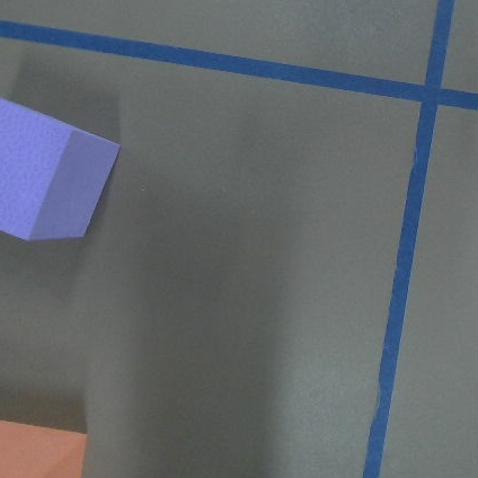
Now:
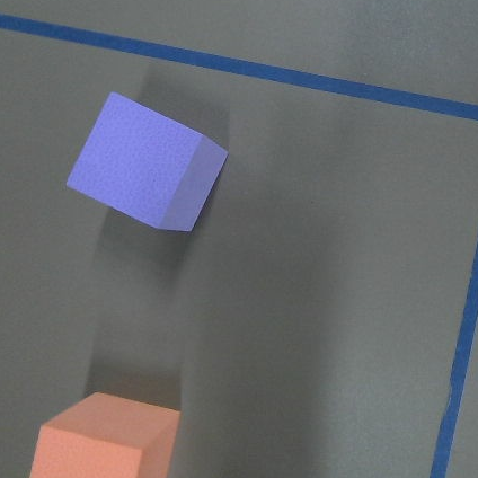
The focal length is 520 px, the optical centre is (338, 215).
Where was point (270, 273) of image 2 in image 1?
[175, 277]
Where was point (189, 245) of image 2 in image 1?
[83, 251]
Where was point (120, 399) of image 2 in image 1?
[17, 425]
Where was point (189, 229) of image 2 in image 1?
[81, 234]
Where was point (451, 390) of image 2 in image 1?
[380, 391]
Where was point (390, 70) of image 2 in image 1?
[297, 45]
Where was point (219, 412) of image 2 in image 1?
[129, 431]
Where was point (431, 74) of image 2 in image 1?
[342, 48]
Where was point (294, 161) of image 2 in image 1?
[196, 152]
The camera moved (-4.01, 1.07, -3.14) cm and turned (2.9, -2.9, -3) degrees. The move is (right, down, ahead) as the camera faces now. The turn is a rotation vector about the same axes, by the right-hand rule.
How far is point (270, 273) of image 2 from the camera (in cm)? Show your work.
In image 1: (175, 277)
Lens distortion: small
Corrected for the turn = (175, 277) rotated by (-2.9, 2.9, 3) degrees = (199, 295)
Parallax in x = 199 - 270 = -71 px
Pixels from centre = 199 - 338 = -139 px
Depth = (focal length * move right - pixels from centre * move ahead) / parallax = (520 * (-4.01) - (-139) * (-3.14)) / (-71) = (-2085.2 - 436.46) / (-71) = -2521.66 / (-71) = 35.5 cm
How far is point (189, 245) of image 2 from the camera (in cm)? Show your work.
In image 1: (83, 251)
Lens distortion: small
Corrected for the turn = (83, 251) rotated by (-2.9, 2.9, 3) degrees = (112, 264)
Parallax in x = 112 - 189 = -77 px
Pixels from centre = 112 - 338 = -226 px
Depth = (focal length * move right - pixels from centre * move ahead) / parallax = (520 * (-4.01) - (-226) * (-3.14)) / (-77) = (-2085.2 - 709.64) / (-77) = -2794.84 / (-77) = 36.3 cm
